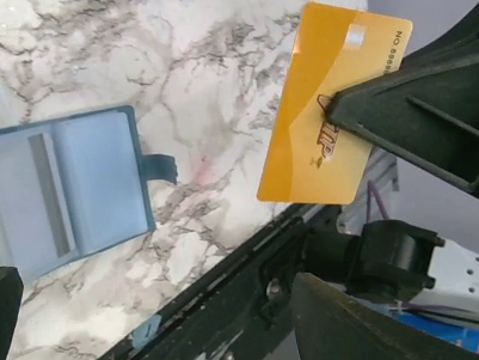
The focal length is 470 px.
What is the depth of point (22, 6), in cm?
30.2
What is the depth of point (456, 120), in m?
0.21
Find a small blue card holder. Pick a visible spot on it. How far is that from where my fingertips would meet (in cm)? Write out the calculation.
Where the fingertips would meet: at (150, 285), depth ≈ 14.9 cm
Small blue card holder: at (43, 195), depth ≈ 31.4 cm
Ahead = object depth − fingertip depth = 31.4 − 14.9 = 16.5 cm
Right of the fingertips ≈ -7.9 cm
Down from the fingertips ≈ -3.9 cm
Total distance = √(ahead² + right² + down²) = √(16.5² + (-7.9)² + (-3.9)²) = 18.7 cm
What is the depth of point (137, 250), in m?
0.40
